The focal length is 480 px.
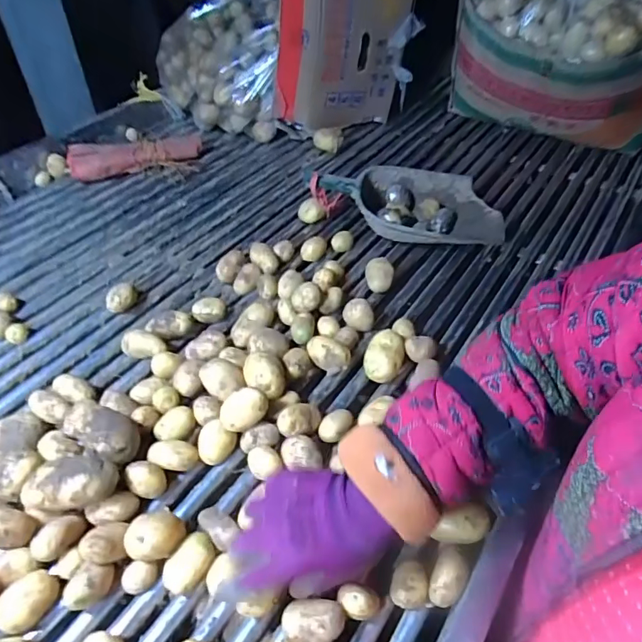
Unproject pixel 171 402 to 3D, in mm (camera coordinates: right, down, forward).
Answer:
(-169, 96, 551)

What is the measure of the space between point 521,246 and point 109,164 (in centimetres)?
75.2

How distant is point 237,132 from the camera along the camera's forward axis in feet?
3.521

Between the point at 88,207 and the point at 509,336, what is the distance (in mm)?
803

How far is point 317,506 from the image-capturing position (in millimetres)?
369

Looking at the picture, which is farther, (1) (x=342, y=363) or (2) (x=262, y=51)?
(2) (x=262, y=51)

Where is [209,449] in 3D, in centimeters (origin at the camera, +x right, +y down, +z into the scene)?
(-11.8, 13.9, 50.8)

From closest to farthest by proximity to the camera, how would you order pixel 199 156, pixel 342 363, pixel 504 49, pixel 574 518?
pixel 574 518, pixel 342 363, pixel 504 49, pixel 199 156

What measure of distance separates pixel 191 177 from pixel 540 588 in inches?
35.50

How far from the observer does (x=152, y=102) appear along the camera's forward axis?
111.7 centimetres

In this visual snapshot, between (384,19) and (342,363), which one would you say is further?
(384,19)

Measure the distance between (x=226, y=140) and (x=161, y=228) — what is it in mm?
311

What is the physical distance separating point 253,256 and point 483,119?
70.6 centimetres

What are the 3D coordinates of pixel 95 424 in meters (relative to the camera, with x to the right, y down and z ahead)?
(-0.223, 0.106, 0.486)

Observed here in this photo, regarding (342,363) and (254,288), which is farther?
(254,288)

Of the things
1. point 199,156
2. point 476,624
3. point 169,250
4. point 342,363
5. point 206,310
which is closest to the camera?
point 476,624

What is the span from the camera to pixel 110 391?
0.559 m

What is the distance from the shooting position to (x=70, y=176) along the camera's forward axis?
0.965m

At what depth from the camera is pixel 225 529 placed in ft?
1.447

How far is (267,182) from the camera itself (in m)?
0.968

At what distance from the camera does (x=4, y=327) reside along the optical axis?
0.658m

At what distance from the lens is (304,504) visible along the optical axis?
1.212 ft

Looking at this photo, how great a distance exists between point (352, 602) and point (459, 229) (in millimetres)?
582
